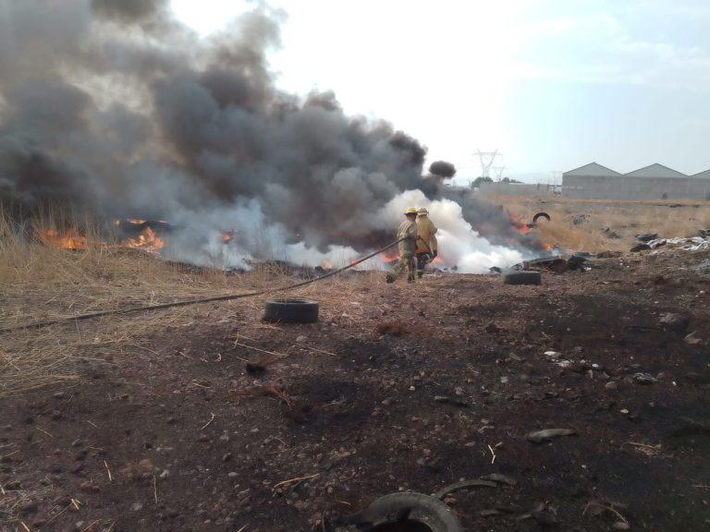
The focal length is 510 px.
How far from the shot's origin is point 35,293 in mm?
5570

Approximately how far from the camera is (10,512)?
7.58 feet

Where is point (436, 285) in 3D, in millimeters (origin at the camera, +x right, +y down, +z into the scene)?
(1285, 312, 8008)

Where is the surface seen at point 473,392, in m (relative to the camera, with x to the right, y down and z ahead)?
(0.81, 0.86, 3.49)

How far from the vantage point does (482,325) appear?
5176mm

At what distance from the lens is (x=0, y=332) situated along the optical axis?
4305 millimetres

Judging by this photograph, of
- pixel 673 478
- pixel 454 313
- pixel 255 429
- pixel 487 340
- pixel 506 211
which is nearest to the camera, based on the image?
pixel 673 478

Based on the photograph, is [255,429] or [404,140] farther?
[404,140]

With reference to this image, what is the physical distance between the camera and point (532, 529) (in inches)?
84.9

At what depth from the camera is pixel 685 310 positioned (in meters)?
5.47

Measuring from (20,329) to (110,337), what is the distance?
826mm

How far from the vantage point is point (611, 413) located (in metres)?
3.13

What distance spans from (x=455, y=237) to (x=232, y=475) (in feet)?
39.3

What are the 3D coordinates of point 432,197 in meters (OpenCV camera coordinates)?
(2.71, -2.42, 17.94)

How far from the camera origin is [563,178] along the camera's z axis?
4759 cm

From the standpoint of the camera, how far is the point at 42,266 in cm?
629

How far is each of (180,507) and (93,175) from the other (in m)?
13.6

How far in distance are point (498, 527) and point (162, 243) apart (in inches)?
432

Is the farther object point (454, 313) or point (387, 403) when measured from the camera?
point (454, 313)

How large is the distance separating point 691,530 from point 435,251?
23.3 ft

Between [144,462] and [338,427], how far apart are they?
42.6 inches

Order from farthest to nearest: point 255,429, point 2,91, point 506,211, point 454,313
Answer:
point 506,211 → point 2,91 → point 454,313 → point 255,429

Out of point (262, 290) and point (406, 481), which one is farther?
point (262, 290)
